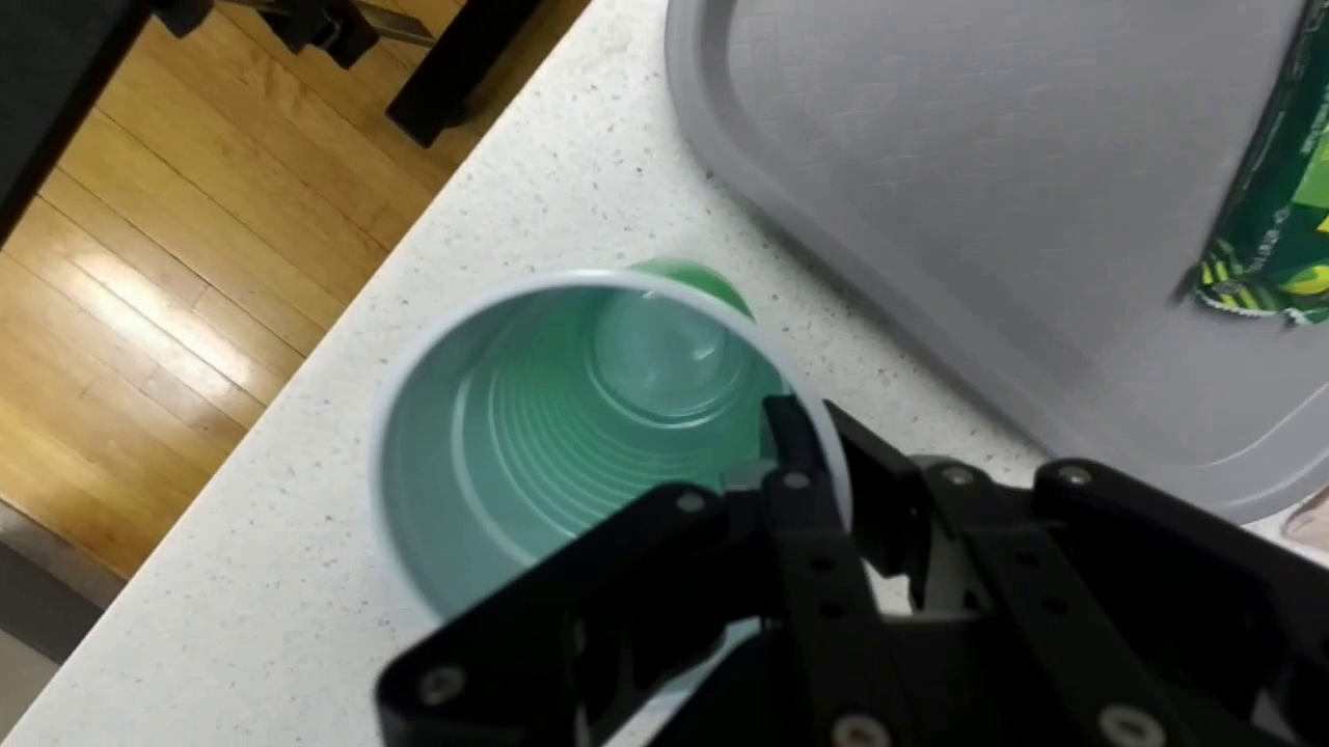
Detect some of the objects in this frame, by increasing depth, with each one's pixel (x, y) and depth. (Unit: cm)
1. green snack packet: [1267, 254], 25.2 cm
2. gray plastic tray: [1029, 190], 27.0 cm

